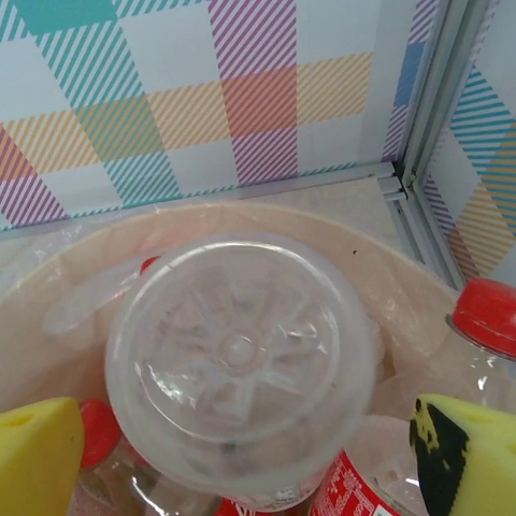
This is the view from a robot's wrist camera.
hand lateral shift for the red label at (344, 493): 40 millimeters right
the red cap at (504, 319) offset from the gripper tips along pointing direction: 50 millimeters
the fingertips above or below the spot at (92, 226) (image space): below
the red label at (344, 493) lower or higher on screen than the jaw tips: lower
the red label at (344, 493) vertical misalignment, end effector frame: 84 millimeters down
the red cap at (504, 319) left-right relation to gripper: right
